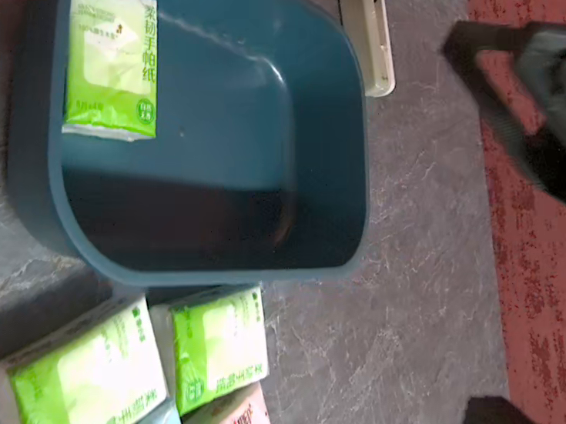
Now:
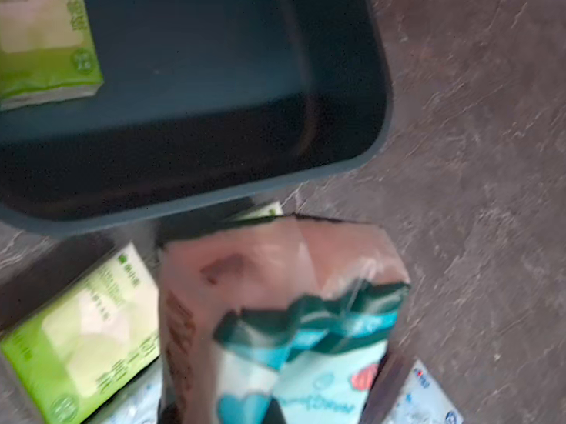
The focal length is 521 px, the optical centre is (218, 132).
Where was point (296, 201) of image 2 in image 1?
[259, 287]
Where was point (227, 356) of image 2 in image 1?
moved
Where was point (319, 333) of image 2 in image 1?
moved
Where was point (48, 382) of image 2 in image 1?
out of view
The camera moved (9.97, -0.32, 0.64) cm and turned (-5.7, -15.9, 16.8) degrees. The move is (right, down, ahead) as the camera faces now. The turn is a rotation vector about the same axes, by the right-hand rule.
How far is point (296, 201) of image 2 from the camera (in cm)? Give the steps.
Match in image 1: (259, 287)
Lens distortion: small, but non-square pixels can throw off triangulation
Depth by eye ≈ 34.3 cm
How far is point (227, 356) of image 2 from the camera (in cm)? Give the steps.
Match in image 1: it moved, so can't triangulate
Depth by eye ≈ 7.4 cm
